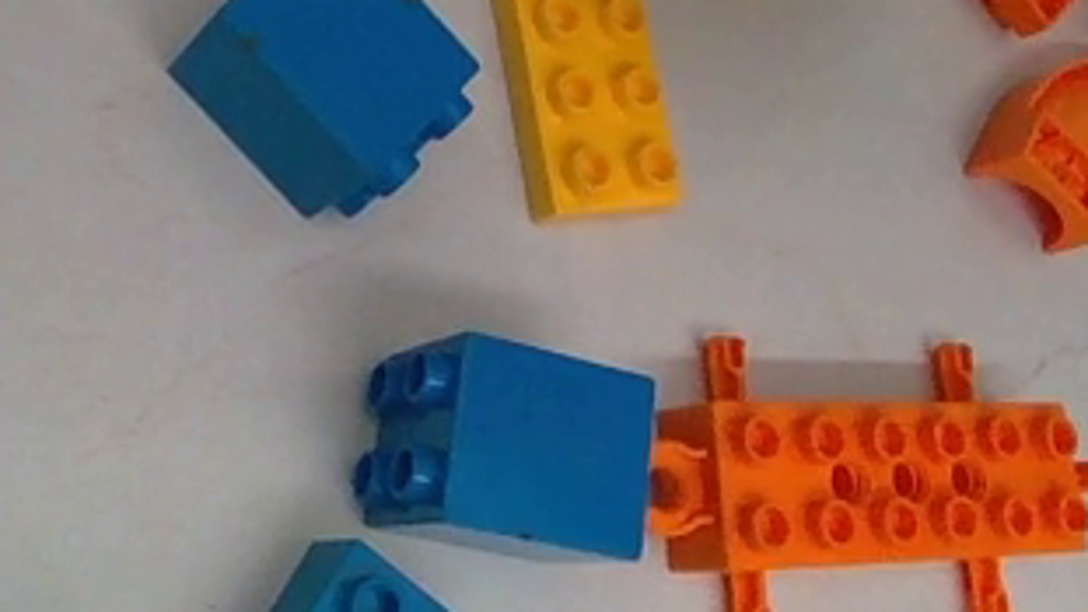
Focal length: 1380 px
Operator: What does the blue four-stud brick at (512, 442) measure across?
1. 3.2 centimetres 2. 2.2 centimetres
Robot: 1
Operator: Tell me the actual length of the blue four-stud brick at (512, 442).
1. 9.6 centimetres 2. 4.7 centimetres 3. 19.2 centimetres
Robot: 2
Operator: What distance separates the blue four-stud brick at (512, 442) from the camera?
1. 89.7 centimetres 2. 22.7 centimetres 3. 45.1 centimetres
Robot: 2
